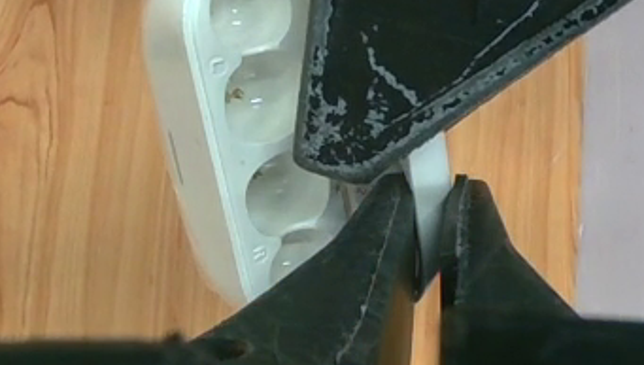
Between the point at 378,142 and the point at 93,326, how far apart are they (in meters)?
0.255

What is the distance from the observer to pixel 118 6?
34.7 cm

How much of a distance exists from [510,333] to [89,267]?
0.327 metres

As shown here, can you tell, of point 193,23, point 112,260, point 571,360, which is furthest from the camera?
point 112,260

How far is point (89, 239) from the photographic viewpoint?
345 millimetres

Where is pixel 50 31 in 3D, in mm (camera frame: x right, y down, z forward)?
(-105, -60, 334)

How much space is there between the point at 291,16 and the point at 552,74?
390 millimetres

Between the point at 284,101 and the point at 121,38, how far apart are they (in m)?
0.232

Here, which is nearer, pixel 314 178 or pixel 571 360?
pixel 571 360

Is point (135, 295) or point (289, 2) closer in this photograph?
point (289, 2)

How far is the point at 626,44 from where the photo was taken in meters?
0.483

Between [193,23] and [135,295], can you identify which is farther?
[135,295]

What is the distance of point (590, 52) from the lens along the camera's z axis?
50.6 centimetres

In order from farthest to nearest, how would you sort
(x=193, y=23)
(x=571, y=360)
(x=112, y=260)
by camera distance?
1. (x=112, y=260)
2. (x=193, y=23)
3. (x=571, y=360)

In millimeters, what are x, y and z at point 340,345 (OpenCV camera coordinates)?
(2, 15, 78)

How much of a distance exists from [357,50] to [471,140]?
347 mm

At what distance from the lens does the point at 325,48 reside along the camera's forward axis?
0.391 feet

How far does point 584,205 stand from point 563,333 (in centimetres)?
49.5

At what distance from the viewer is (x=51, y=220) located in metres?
0.338

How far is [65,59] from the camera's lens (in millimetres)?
338

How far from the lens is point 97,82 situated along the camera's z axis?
1.131 ft

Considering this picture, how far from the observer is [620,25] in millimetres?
488

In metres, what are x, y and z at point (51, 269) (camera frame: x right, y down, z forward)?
(-0.102, 0.033, 0.339)
